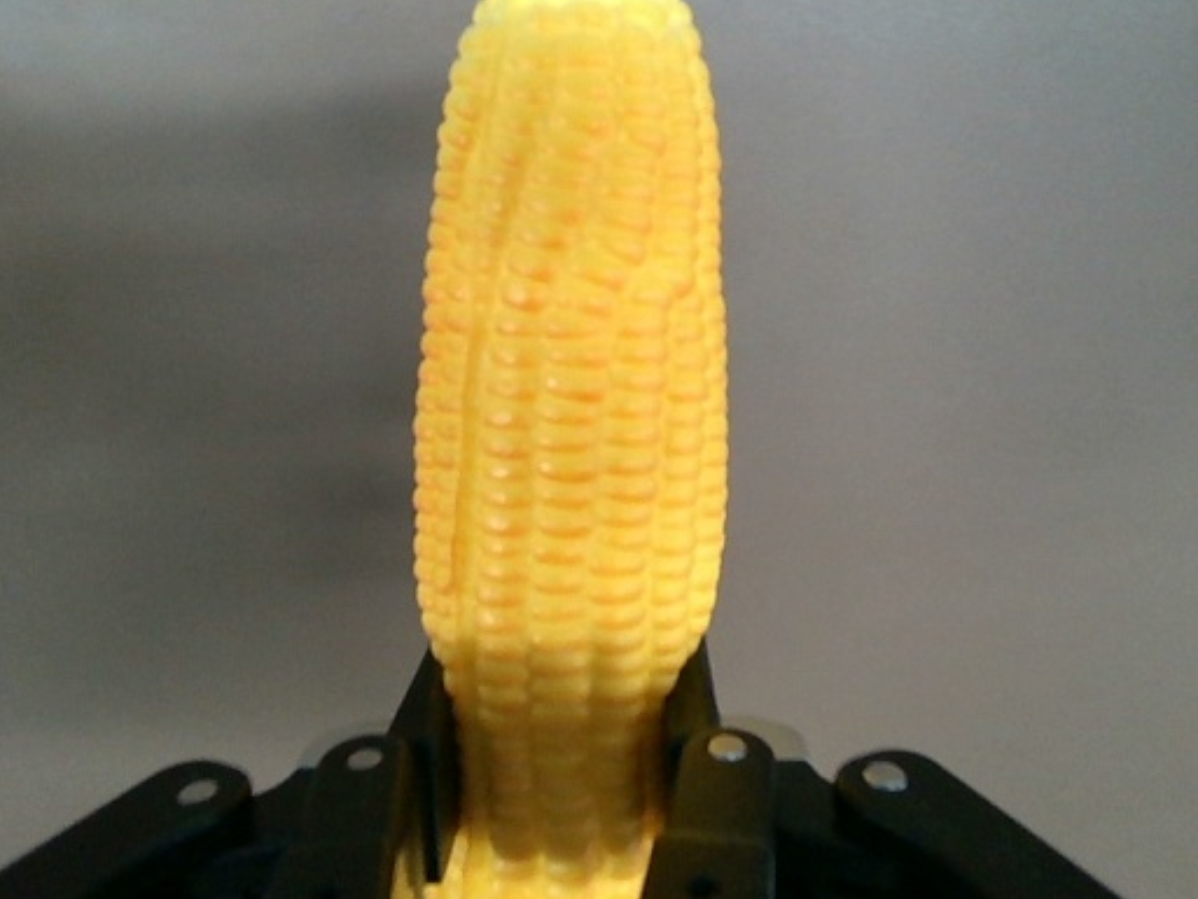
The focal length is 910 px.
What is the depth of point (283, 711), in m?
0.418
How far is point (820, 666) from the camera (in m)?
0.396
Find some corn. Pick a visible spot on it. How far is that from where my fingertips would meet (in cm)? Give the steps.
Where the fingertips would meet: pixel (569, 673), depth ≈ 16.4 cm
Corn: pixel (573, 346), depth ≈ 12.2 cm
Forward = object depth - fingertip depth = 12.2 - 16.4 = -4.2 cm
Right of the fingertips ≈ 0.3 cm
Down from the fingertips ≈ -5.9 cm
Distance = √(forward² + right² + down²) = √((-4.2)² + 0.3² + (-5.9)²) = 7.2 cm
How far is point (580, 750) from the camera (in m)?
0.128
